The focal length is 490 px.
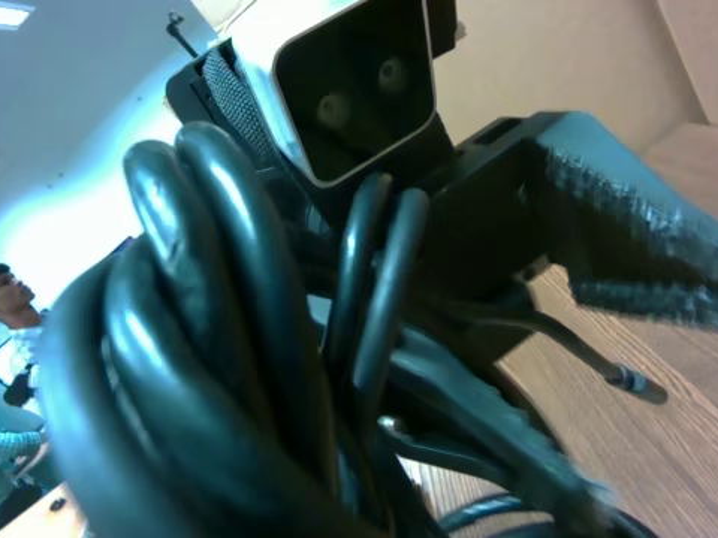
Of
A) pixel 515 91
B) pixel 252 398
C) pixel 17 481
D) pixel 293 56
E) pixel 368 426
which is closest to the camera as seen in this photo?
pixel 252 398

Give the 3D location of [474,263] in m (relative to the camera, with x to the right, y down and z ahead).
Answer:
(0.037, -0.002, 0.156)

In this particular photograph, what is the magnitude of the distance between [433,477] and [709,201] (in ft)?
1.959

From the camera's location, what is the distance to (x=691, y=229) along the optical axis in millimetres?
110

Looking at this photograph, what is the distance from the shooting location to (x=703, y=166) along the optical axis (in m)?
0.824

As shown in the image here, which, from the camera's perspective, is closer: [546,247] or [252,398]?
[252,398]

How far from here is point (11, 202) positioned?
3593 millimetres

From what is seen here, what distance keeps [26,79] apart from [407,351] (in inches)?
165.97

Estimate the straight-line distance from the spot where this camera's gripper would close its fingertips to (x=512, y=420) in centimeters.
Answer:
3.4

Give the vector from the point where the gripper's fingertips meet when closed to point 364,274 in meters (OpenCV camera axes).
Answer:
(0.003, -0.033, 0.001)

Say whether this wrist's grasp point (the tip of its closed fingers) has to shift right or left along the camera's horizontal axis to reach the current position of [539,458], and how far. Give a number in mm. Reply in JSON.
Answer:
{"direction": "right", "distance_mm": 38}

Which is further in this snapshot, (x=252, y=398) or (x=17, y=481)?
(x=17, y=481)

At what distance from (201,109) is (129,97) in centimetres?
381.2

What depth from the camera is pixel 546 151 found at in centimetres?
13.9

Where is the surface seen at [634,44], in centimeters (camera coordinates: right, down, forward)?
(51.4, -42.0, 90.7)

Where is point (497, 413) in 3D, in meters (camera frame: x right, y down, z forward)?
(0.029, 0.030, 0.102)

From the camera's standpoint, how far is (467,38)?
2.888 feet

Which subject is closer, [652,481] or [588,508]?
[588,508]

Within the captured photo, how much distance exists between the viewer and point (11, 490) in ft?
7.422

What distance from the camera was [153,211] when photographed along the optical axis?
6.9 cm

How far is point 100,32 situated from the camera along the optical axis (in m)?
3.285

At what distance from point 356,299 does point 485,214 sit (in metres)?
0.070

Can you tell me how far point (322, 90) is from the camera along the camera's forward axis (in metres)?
0.119

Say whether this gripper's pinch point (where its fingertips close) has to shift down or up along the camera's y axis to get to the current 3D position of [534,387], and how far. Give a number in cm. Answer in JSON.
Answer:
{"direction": "down", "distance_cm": 13.7}

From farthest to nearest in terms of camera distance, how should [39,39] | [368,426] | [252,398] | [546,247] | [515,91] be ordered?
1. [39,39]
2. [515,91]
3. [546,247]
4. [368,426]
5. [252,398]

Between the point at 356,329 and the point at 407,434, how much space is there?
53 mm

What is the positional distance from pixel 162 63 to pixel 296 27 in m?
3.835
